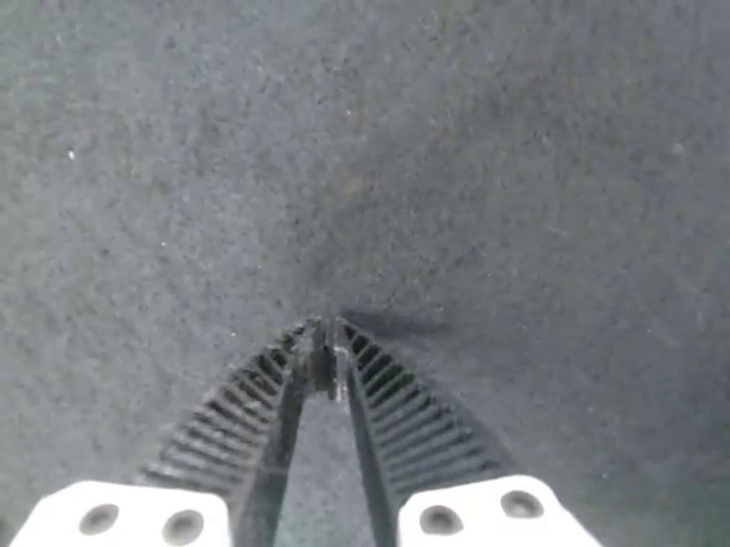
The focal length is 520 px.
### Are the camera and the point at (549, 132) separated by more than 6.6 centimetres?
yes

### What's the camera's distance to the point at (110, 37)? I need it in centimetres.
11.9 centimetres

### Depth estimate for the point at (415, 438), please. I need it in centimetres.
8.8 centimetres

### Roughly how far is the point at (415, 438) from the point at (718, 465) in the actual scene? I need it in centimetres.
7.8 centimetres

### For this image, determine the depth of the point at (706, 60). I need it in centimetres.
10.3 centimetres

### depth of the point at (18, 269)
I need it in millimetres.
132 millimetres

